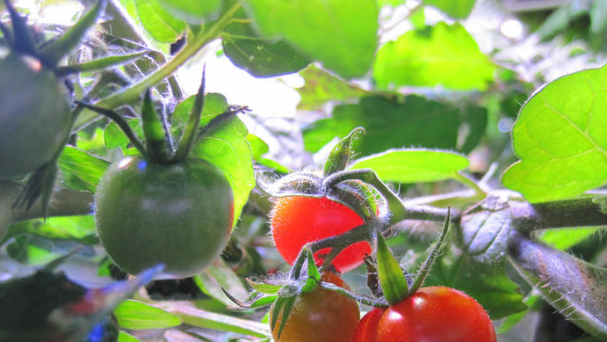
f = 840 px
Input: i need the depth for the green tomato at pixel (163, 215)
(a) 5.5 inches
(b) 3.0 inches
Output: a
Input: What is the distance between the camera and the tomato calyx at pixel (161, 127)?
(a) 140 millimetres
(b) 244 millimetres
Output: a
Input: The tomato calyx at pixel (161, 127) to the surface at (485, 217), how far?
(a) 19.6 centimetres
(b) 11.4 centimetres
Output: b
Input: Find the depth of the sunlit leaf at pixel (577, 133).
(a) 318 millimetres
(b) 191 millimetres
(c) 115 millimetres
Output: b
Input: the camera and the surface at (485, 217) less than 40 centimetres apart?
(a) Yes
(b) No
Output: a
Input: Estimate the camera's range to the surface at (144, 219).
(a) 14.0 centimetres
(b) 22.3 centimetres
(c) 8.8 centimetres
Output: a
